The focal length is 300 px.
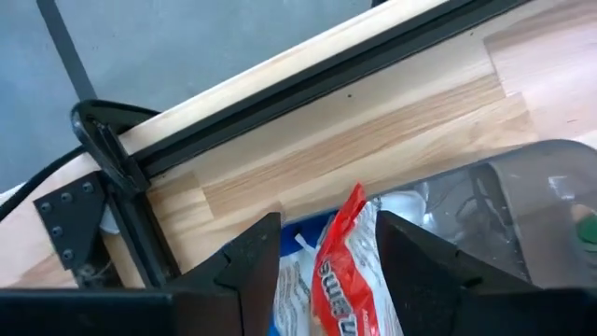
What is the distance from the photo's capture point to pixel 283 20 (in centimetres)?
98.1

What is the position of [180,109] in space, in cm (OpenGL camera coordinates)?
(-9.5, 4.8, -23.6)

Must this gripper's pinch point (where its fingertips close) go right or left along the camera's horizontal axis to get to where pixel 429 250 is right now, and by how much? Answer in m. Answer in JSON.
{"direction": "right", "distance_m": 0.021}

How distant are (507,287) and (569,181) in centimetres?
20.9

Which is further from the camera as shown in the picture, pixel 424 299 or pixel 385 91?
pixel 385 91

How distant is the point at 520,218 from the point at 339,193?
5.04 inches

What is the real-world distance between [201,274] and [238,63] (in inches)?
41.21

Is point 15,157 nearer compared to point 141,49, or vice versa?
point 141,49

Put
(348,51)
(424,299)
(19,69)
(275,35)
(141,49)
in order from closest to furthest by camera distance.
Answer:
(424,299), (348,51), (275,35), (141,49), (19,69)

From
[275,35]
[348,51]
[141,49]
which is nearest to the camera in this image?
[348,51]

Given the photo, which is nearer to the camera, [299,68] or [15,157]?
[299,68]

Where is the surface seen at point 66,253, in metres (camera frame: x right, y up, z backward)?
(-0.183, -0.064, -0.234)

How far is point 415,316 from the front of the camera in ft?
0.25

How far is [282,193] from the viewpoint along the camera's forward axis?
23.3 cm

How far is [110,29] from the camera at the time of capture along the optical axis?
43.13 inches

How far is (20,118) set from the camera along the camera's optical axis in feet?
3.89

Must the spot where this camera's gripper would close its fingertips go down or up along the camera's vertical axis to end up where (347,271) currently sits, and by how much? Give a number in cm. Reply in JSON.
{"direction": "down", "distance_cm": 2.3}

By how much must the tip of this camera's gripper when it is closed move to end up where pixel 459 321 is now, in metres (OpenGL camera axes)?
(0.021, -0.011, 0.050)

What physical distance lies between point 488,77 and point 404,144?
0.07 meters

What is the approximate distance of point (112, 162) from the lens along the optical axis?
209mm

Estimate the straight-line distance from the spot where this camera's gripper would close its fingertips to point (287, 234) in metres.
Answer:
0.12

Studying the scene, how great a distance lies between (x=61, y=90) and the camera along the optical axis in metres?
1.15

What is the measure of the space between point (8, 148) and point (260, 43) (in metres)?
1.11

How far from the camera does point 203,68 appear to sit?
3.412 ft

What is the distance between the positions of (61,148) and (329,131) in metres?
1.34

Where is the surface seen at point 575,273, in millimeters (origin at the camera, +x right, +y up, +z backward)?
(191, -71, -209)

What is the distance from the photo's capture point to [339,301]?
12.7 cm
